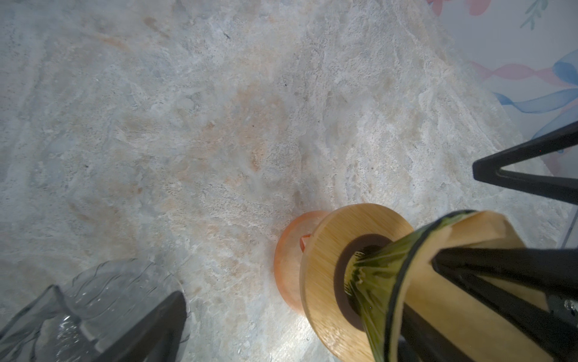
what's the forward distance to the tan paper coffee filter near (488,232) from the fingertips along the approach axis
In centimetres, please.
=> 1.4cm.
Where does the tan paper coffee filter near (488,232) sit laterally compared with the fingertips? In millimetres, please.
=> Right 97mm.
